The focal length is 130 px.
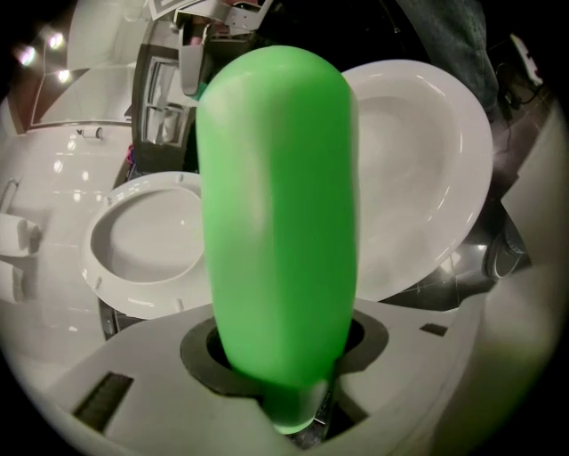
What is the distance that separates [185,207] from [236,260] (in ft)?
1.167

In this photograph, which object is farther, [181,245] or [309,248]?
[181,245]

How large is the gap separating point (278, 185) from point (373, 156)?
1.470ft

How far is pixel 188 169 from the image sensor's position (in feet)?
1.827

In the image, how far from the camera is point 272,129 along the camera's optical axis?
3.8 cm

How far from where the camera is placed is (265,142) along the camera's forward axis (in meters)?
0.039

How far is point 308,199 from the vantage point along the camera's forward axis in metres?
0.043

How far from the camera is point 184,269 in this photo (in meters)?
0.257

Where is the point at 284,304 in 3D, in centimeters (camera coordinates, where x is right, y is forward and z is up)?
(0.1, 4.3, -2.8)

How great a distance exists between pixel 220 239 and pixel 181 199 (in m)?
0.349

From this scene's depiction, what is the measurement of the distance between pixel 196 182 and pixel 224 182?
34.6 centimetres

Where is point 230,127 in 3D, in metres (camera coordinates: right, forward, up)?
(-0.018, 0.039, 0.034)

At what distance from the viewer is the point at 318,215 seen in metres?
0.044

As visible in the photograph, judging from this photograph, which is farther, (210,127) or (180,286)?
(180,286)

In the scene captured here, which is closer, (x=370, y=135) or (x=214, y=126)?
(x=214, y=126)

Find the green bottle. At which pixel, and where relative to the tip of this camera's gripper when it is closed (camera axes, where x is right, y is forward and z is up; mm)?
[275, 232], offset (-10, -68, 51)

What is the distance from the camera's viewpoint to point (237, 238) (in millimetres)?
44

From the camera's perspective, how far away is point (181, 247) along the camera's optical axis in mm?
283
